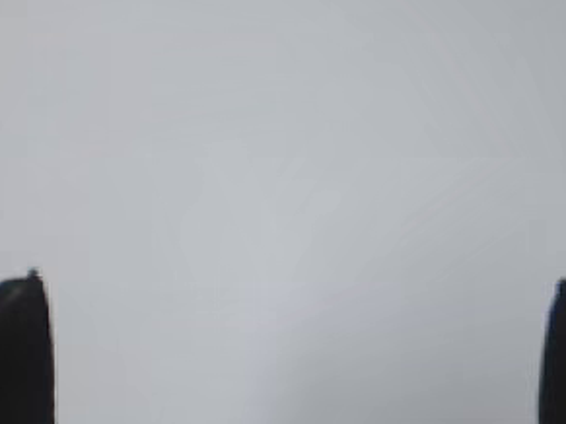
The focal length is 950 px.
Input: From where this photo was taken, how far away is the spot at pixel (x=156, y=152), in millimeters?
Output: Approx. 499 mm
Input: What's the z-distance of the spot at pixel (x=176, y=49) from the camera, in millimeters?
Output: Approx. 509 mm
Input: Could you estimate how far the spot at pixel (x=454, y=100) is from the camera, in millimeters?
Output: Approx. 487 mm
Input: What is the Euclidean distance between the spot at pixel (x=469, y=10) and the spot at pixel (x=176, y=49), in millimeters?
Output: Approx. 158 mm
Input: At what distance from the camera does the spot at pixel (x=469, y=10) appear, in millimeters?
Output: Approx. 495 mm
